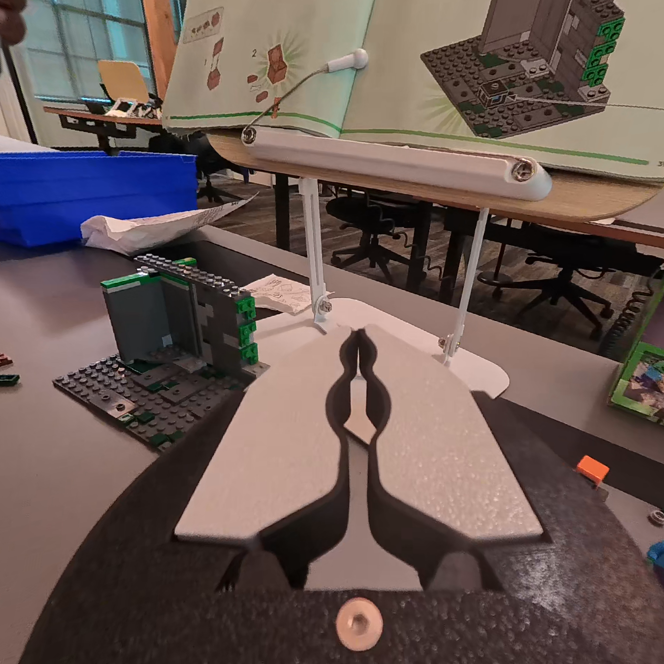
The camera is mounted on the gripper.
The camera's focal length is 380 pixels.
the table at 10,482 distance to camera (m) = 0.22
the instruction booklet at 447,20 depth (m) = 0.23
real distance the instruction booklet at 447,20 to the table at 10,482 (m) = 0.36
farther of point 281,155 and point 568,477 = point 281,155
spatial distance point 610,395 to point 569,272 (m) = 2.02
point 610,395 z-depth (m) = 0.30
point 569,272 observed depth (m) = 1.98
